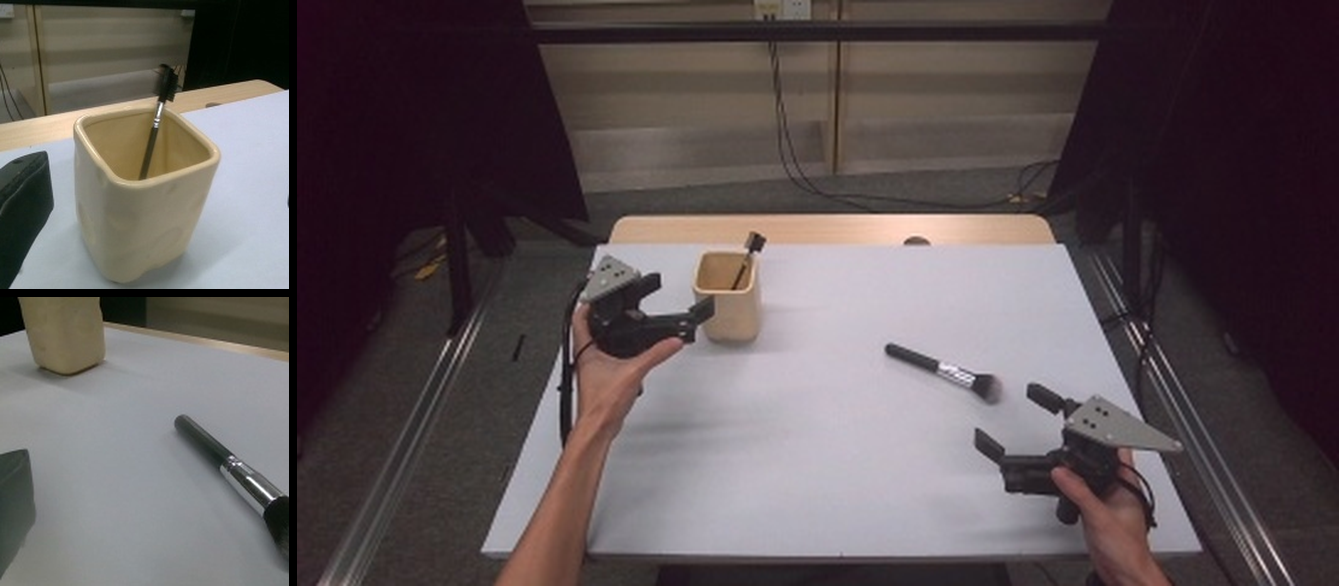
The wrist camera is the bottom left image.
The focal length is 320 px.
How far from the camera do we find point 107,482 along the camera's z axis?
0.785 ft

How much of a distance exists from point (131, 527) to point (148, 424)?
127 mm

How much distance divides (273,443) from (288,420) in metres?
0.04

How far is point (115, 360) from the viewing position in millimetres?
456

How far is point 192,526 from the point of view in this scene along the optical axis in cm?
19.9

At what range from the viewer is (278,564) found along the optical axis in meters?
0.17

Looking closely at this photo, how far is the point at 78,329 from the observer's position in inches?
15.56

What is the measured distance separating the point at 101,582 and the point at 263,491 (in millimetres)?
109

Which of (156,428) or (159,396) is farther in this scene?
(159,396)

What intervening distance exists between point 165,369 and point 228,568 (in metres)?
0.30

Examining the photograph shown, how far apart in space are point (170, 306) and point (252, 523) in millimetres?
1638

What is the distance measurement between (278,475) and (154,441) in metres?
0.10

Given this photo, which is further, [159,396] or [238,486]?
[159,396]

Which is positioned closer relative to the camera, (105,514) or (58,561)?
(58,561)

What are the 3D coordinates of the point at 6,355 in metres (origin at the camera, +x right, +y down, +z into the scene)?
(-0.217, -0.137, 0.510)

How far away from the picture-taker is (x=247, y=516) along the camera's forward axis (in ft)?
0.66

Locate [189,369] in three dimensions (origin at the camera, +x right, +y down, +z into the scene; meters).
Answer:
(0.060, -0.094, 0.413)

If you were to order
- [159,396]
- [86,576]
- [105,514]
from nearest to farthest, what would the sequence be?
1. [86,576]
2. [105,514]
3. [159,396]

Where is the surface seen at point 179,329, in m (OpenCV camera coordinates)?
(0.189, -0.593, 1.683)

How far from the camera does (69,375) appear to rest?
42.1 centimetres

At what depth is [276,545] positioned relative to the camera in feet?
0.60

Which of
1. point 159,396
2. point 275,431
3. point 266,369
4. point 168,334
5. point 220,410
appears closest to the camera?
point 275,431

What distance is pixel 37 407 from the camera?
348 mm
